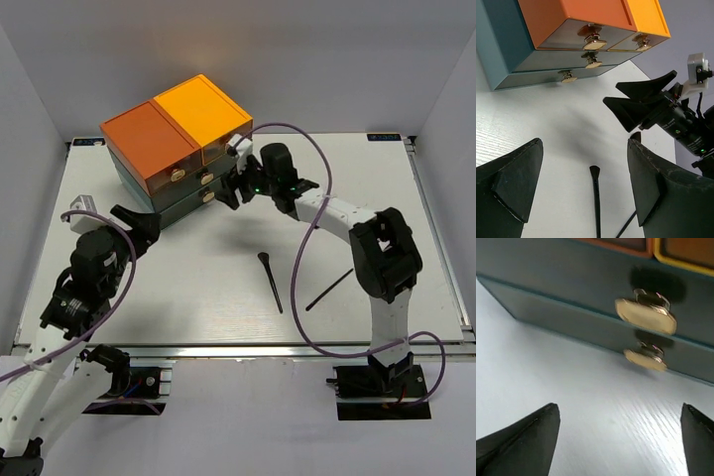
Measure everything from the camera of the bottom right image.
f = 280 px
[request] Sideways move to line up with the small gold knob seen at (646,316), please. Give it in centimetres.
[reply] 1.5 right
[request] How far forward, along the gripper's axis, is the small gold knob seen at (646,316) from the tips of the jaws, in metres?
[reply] 0.059
